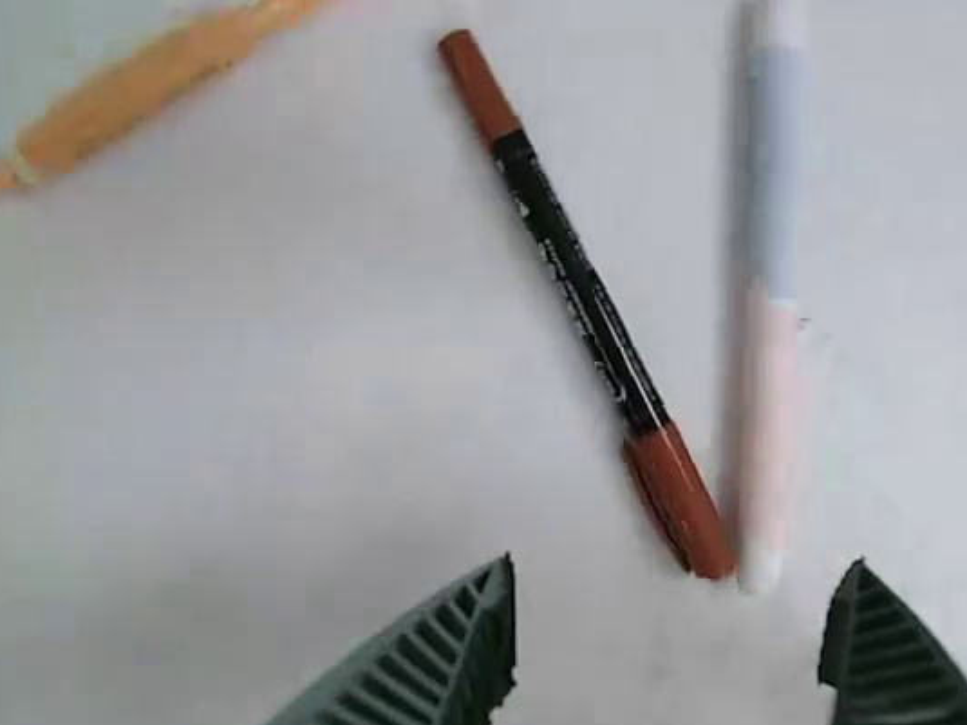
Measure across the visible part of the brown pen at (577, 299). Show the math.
Actual size: about 14.0 cm
Opposite edges: (446, 37), (717, 579)
Size in the image = sqrt((717 - 446)^2 + (579 - 37)^2) = 606 px
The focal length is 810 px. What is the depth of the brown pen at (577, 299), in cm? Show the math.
Distance = focal length * actual size / size in the image = 810 * 14.0 / 606 = 18.7 cm
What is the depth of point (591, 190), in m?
0.195
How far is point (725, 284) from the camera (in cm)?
20.0
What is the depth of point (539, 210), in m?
0.187
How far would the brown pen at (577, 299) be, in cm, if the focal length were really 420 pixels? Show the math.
Distance = focal length * actual size / size in the image = 420 * 14.0 / 606 = 9.7 cm
